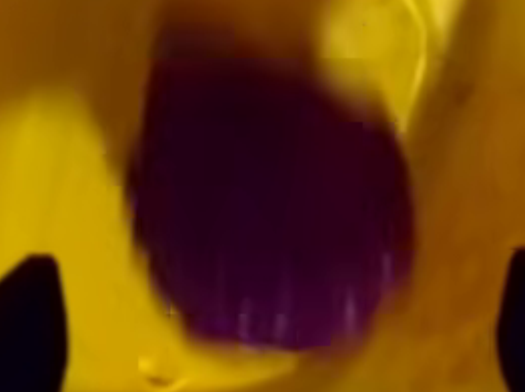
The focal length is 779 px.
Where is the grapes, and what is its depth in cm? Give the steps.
Location: (267, 215)
Endpoints: (255, 345), (285, 69)
Span in the image = √((285 - 255)² + (345 - 69)²) = 278 px
Physical span ≈ 7.8 cm
Depth = focal length · physical span / span in the image = 779 · 7.8 / 278 = 21.9 cm
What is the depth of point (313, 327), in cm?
20.0
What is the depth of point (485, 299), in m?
0.211
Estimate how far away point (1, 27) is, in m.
0.206
